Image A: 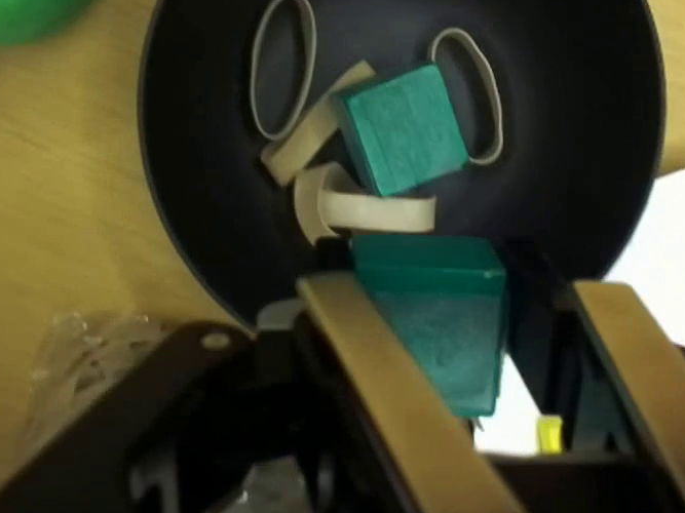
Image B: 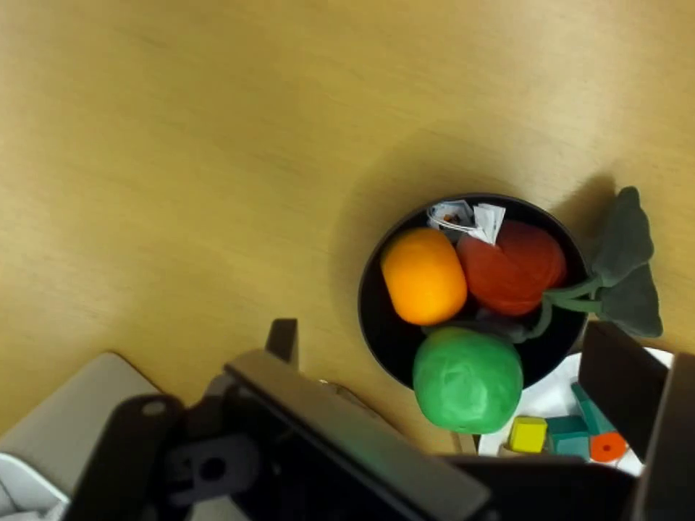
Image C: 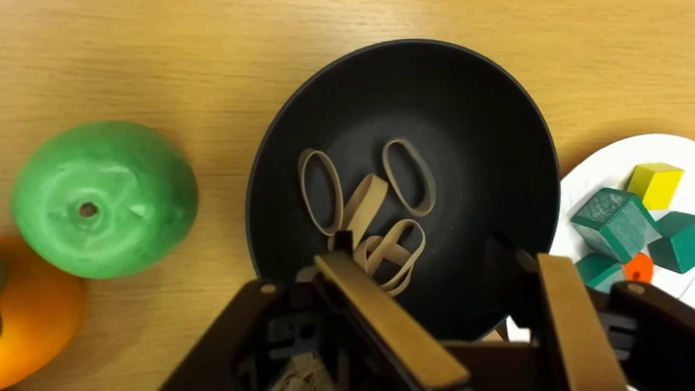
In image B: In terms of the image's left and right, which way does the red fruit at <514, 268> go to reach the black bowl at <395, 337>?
left

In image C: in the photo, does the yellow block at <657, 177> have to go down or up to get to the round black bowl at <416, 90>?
up

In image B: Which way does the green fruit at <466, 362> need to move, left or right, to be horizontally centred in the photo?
left

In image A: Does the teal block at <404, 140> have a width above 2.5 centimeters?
Yep

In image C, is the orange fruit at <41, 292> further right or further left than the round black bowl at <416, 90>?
left

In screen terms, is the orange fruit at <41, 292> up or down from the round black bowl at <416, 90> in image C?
down

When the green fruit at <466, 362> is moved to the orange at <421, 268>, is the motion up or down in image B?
up

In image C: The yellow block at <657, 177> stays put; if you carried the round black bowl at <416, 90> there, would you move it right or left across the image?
right

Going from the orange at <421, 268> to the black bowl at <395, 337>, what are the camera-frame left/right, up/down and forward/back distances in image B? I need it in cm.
left by 1.2, down by 5.8 and forward by 6.2

